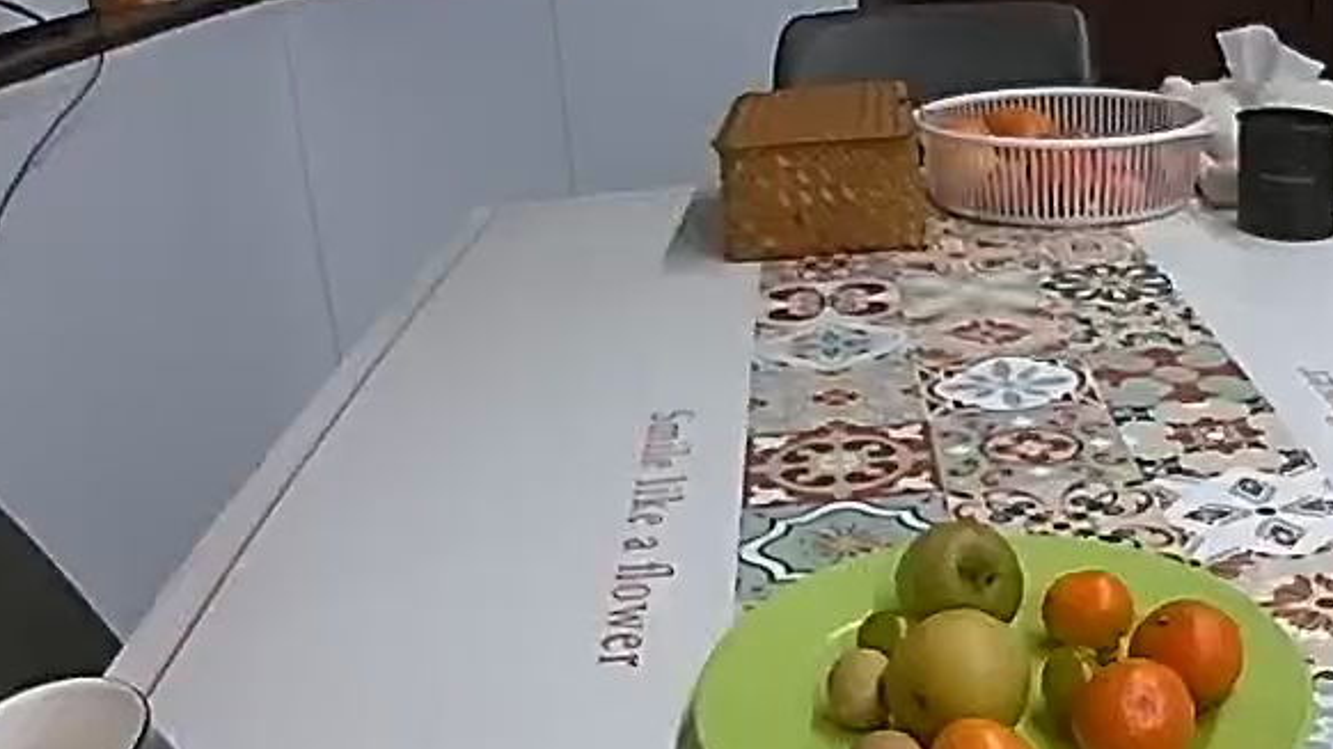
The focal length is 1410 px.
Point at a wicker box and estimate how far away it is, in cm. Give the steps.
Position in the image: (818, 170)
Edge pixels: (722, 177), (918, 162)
Size in pixels = √((918 - 722)² + (177 - 162)²) = 197 px
Actual size ≈ 15.1 cm
Distance = focal length · actual size / size in pixels = 1410 · 15.1 / 197 = 108.1 cm
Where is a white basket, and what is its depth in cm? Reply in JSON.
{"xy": [1111, 159], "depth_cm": 109.2}
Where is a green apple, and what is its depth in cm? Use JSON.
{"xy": [958, 562], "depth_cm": 53.1}
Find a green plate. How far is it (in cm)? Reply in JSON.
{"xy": [768, 738], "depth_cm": 48.9}
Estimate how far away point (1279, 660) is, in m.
0.500
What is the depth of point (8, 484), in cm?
120.8
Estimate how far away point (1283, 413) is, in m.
0.757
